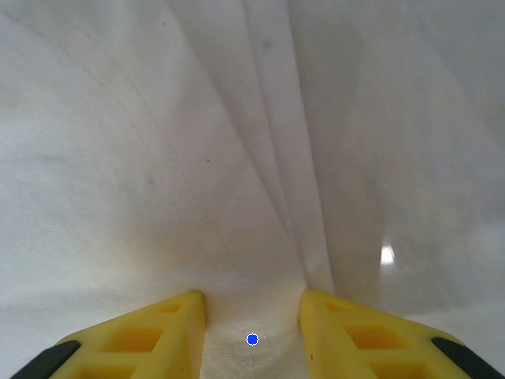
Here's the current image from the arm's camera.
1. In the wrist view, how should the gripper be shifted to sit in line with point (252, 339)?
Left by 0.0 inches, then down by 0.4 inches.
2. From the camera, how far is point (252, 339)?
About 3.7 inches.
